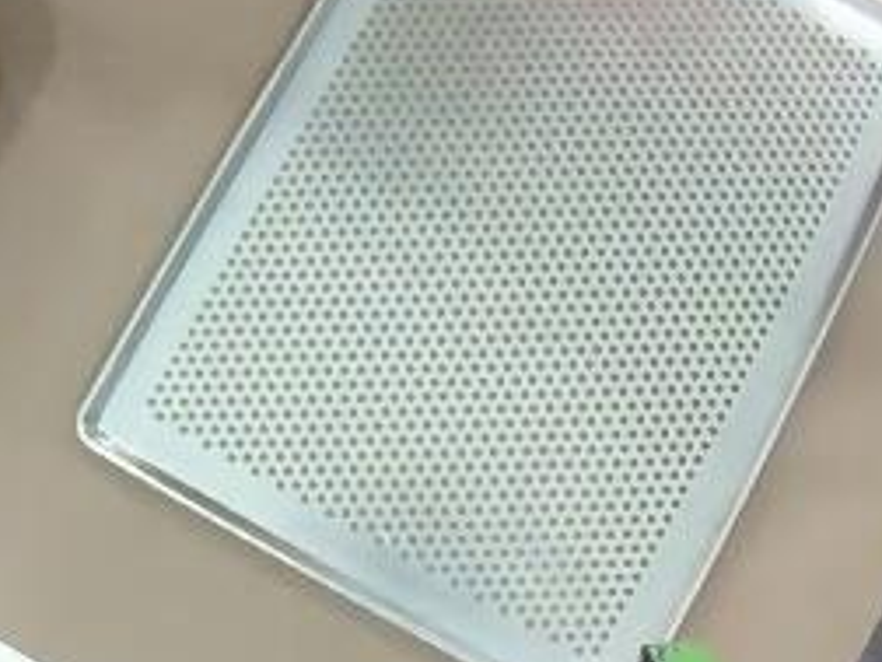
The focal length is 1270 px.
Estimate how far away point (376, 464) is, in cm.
61.7
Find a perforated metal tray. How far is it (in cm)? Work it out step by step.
Location: (477, 331)
Opposite edges: (262, 98), (794, 396)
Size in pixels = sqrt((794 - 262)**2 + (396 - 98)**2) = 610 px
Actual size ~ 30.9 cm
Distance = focal length * actual size / size in pixels = 1270 * 30.9 / 610 = 64.3 cm
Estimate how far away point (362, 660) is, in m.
0.606
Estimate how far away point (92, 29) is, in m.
0.663
